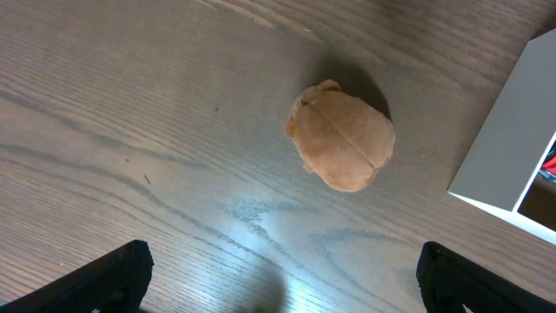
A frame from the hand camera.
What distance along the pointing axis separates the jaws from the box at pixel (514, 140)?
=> 15.7cm
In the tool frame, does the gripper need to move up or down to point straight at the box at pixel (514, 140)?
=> down
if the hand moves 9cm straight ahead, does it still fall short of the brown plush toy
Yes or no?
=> yes
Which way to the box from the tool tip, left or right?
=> right
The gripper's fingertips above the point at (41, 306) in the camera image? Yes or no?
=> yes
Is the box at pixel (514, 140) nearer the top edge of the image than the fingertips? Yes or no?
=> yes
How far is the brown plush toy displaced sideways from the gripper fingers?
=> 5.2cm right
